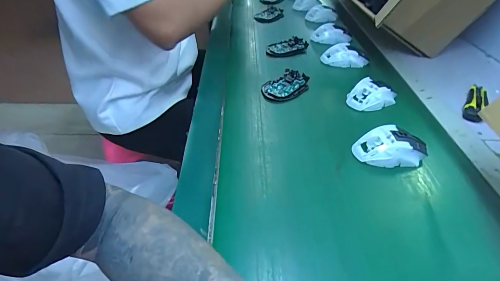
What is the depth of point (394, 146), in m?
0.463
